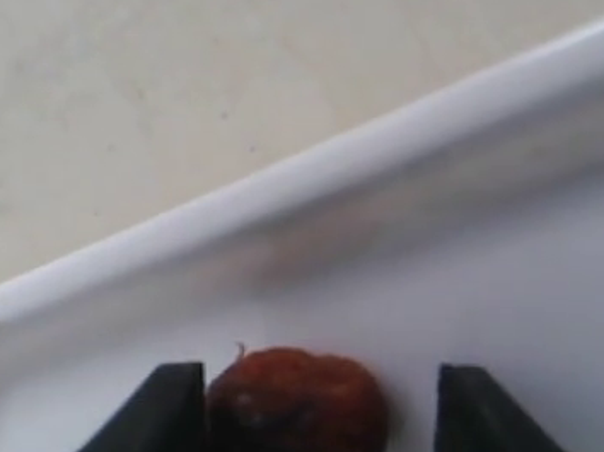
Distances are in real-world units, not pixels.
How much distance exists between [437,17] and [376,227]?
30 mm

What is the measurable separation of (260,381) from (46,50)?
0.207 feet

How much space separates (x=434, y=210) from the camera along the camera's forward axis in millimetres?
115

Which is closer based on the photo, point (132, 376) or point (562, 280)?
point (562, 280)

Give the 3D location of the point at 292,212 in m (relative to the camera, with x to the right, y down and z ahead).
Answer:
(-0.001, -0.002, 0.121)

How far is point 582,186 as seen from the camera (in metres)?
0.108

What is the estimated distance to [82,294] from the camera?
0.138m

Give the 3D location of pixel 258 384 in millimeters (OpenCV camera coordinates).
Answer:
(-6, 22, 117)

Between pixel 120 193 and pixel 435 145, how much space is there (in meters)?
0.054

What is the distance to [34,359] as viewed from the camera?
150mm

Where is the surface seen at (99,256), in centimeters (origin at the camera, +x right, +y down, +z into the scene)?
(-3.2, 0.5, 13.4)

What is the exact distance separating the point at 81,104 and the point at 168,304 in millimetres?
35

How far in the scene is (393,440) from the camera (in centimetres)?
12.9

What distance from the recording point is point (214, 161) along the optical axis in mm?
128

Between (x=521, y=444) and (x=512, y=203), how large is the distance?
33 mm

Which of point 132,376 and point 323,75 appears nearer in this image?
point 323,75

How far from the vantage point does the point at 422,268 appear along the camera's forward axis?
0.119 metres

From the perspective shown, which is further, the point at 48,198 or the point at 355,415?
the point at 48,198

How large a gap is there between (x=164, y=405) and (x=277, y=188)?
0.113ft

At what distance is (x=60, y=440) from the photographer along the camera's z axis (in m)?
0.154

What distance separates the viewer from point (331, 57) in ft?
0.383
